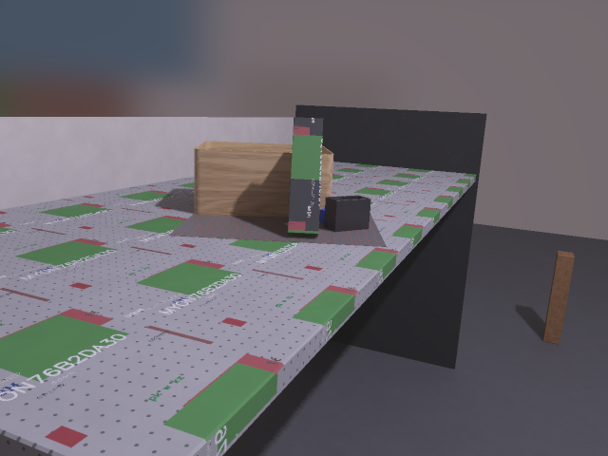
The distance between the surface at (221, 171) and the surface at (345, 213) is 280 mm.
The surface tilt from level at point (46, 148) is 90°.
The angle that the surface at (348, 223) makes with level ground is 90°.
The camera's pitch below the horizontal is 13°.
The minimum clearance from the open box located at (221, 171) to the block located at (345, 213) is 73 mm.
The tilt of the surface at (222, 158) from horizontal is 90°.
